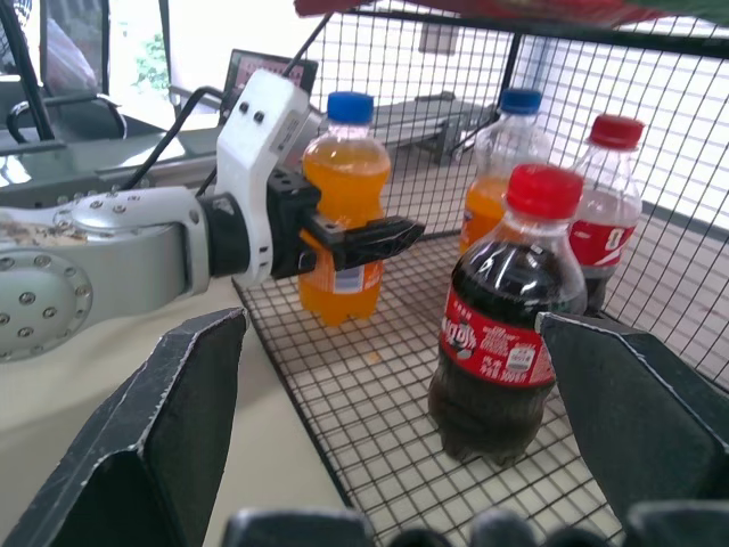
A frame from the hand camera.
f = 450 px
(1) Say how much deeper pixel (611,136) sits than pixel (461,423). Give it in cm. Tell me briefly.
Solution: Pixel (611,136) is farther by 4.9 cm.
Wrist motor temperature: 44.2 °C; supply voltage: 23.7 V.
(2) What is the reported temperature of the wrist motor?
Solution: 44.2 °C.
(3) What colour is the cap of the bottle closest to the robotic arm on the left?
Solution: The cap is blue.
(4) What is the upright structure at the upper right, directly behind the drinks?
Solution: A wire mesh panel.
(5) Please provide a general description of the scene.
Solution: Several plastic bottles of dark and orange soft drinks stand on a shelf. A robotic arm extends from the left towards one of the orange drinks, while the dark jaws of another gripper frame the lower part of the view.
